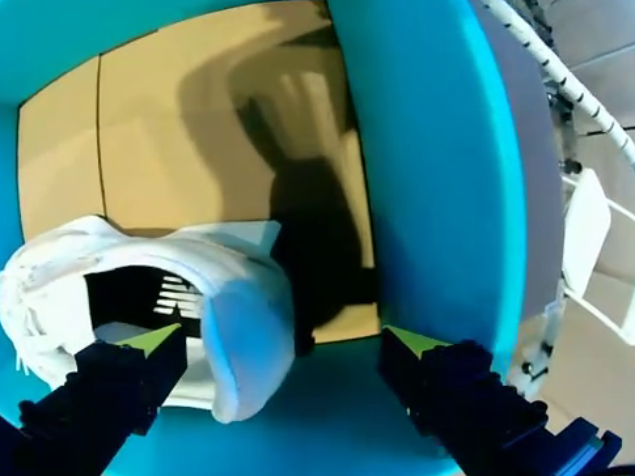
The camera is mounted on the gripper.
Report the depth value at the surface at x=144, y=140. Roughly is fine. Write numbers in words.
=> Seventeen centimetres.
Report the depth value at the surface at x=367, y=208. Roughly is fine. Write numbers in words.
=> Nineteen centimetres.
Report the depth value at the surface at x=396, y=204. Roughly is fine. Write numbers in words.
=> Fourteen centimetres.
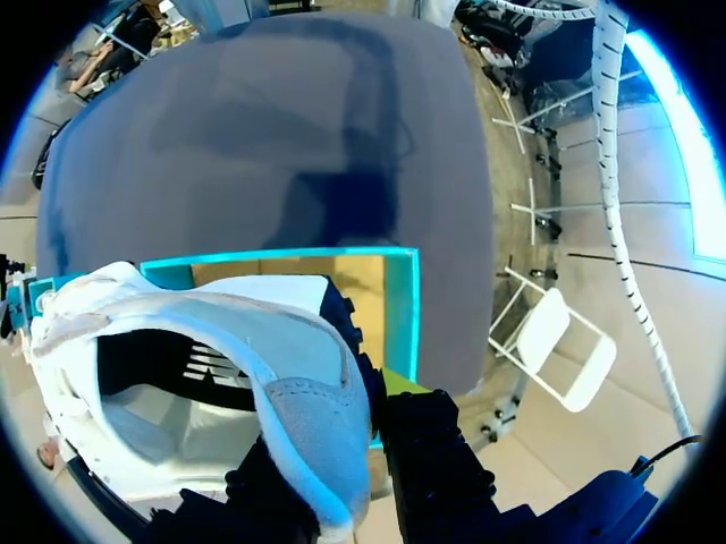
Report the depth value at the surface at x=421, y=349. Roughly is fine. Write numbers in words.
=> Forty-five centimetres.
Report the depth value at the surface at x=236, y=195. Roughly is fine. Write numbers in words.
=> Thirty-six centimetres.
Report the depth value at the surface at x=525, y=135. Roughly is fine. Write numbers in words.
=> One hundred twenty-three centimetres.
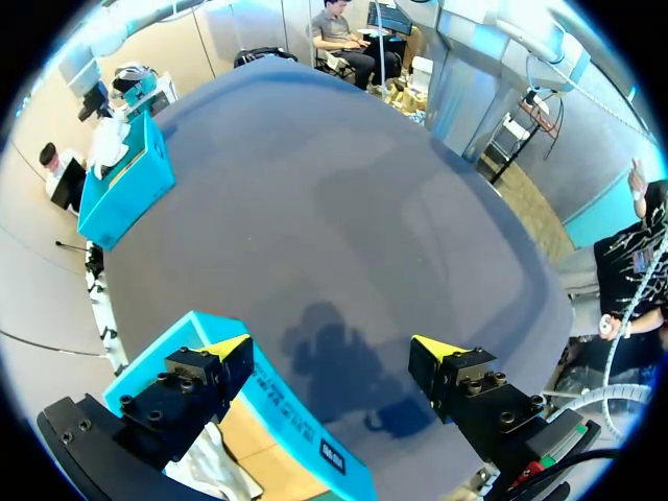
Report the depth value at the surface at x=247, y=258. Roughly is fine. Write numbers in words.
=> Thirty-eight centimetres.
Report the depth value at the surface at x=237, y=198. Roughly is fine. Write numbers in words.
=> Forty-three centimetres.
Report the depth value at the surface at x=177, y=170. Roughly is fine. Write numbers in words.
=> Forty-seven centimetres.
